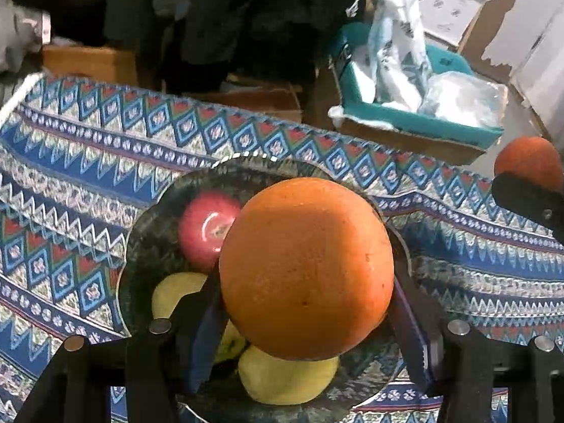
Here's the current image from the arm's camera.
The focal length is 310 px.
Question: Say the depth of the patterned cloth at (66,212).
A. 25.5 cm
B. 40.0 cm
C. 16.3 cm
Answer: A. 25.5 cm

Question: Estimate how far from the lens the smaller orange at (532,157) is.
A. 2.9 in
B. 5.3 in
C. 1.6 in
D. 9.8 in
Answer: B. 5.3 in

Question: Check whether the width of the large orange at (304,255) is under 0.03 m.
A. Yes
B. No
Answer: B. No

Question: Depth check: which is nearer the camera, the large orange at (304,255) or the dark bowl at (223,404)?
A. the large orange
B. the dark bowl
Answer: A. the large orange

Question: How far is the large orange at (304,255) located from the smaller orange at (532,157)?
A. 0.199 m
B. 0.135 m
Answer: B. 0.135 m

